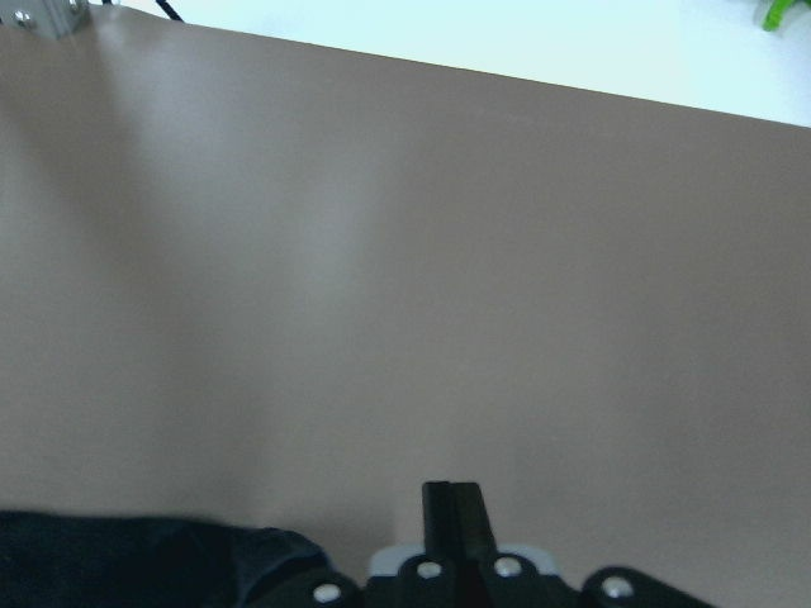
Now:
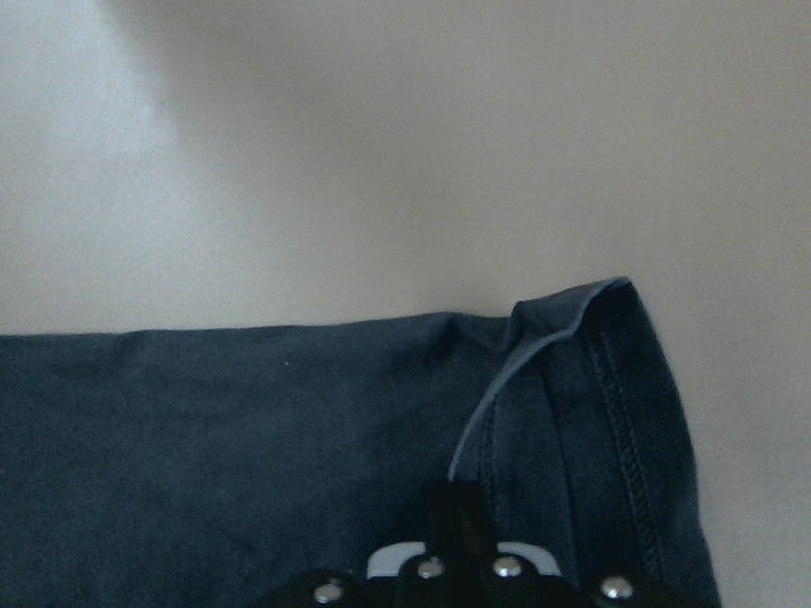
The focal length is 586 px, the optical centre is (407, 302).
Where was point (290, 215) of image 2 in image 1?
[83, 375]
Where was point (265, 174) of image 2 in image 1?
[76, 323]
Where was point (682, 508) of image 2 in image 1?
out of view
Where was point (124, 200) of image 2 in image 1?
out of view
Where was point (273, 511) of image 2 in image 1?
out of view
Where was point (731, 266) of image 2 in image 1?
[502, 506]
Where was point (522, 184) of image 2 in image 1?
[327, 377]
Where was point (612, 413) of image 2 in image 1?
out of view
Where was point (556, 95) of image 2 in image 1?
[395, 282]
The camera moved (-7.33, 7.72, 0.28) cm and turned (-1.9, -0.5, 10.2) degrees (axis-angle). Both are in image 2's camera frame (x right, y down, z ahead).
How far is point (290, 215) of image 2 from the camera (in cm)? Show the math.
Same point in image 1: (83, 375)
Lens distortion: small
With the camera's turn undone = (83, 375) rotated by (1.9, 0.5, -10.2) degrees = (107, 410)
Shift in y = 410 - 215 = 195 px
Pixels from centre = 410 - 302 = 108 px
Depth = (focal length · move down - pixels from centre · move ahead) / shift = (586 · 7.72 - 108 · 0.28) / 195 = (4523.92 - 30.24) / 195 = 4493.68 / 195 = 23.0 cm
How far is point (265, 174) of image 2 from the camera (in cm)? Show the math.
Same point in image 1: (76, 323)
Lens distortion: small
With the camera's turn undone = (76, 323) rotated by (1.9, 0.5, -10.2) degrees = (91, 361)
Shift in y = 361 - 174 = 187 px
Pixels from centre = 361 - 302 = 59 px
Depth = (focal length · move down - pixels from centre · move ahead) / shift = (586 · 7.72 - 59 · 0.28) / 187 = (4523.92 - 16.52) / 187 = 4507.4 / 187 = 24.1 cm
